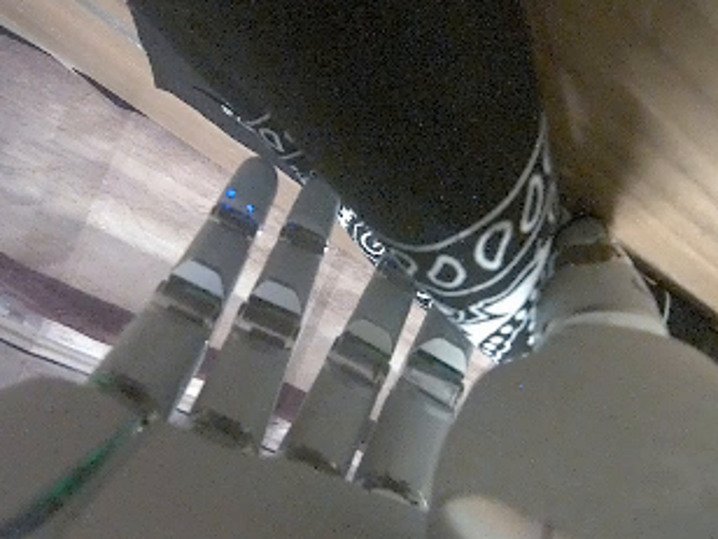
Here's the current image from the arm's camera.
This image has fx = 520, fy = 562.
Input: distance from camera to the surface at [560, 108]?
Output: around 4.2 inches
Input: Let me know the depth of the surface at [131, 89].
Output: around 15.8 inches
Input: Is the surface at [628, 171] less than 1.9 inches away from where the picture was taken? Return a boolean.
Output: false
